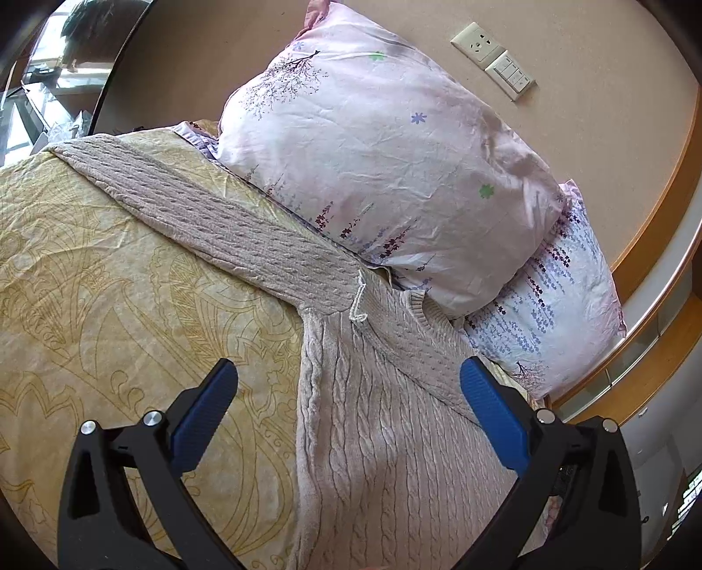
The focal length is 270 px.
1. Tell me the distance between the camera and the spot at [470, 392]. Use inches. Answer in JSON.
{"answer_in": 3.7}
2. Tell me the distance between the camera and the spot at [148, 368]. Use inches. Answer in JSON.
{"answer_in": 4.4}
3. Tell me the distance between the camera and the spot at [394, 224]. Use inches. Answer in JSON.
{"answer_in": 13.4}
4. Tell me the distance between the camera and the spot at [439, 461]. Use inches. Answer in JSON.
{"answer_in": 7.9}
